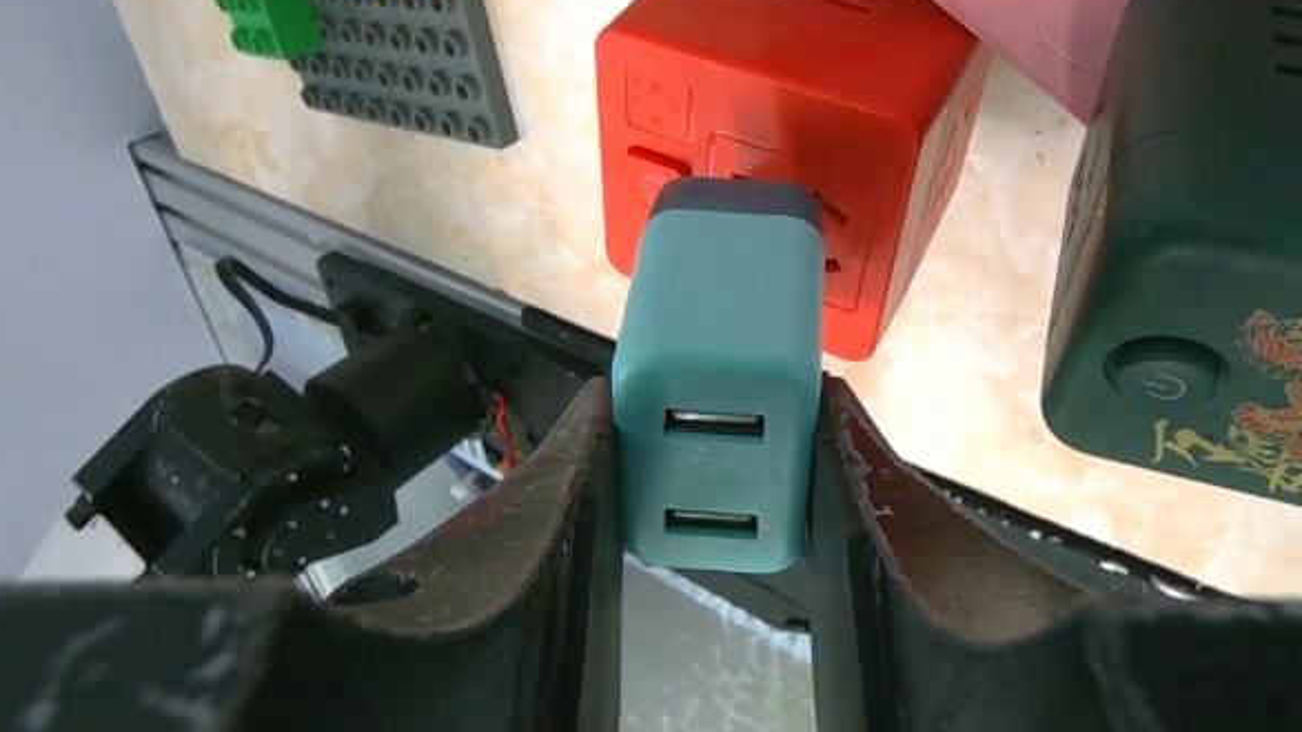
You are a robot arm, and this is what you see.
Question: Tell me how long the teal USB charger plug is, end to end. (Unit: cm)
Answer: 5.4

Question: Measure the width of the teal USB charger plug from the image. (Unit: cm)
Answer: 2.5

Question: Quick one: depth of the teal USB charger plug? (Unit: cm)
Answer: 11.9

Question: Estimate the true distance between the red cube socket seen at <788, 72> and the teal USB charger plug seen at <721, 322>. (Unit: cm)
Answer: 5.2

